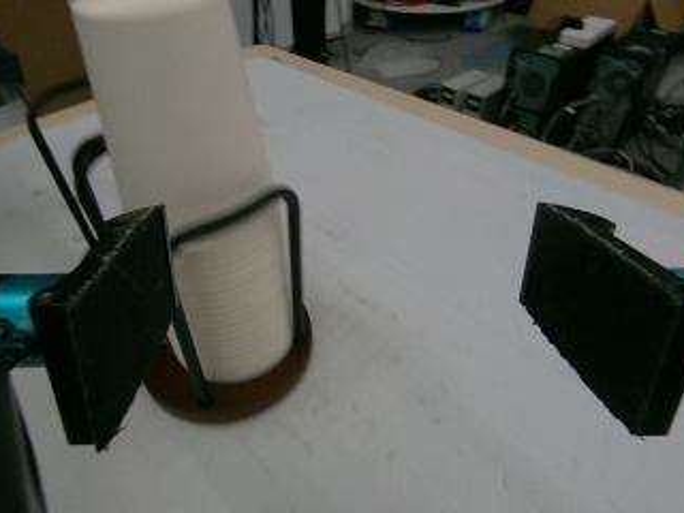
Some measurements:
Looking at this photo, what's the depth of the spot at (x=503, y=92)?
1.594 m

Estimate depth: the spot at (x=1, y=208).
0.400 m

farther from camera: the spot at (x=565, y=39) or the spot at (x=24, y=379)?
The spot at (x=565, y=39)

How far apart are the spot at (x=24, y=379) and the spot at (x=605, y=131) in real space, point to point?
1.798 m

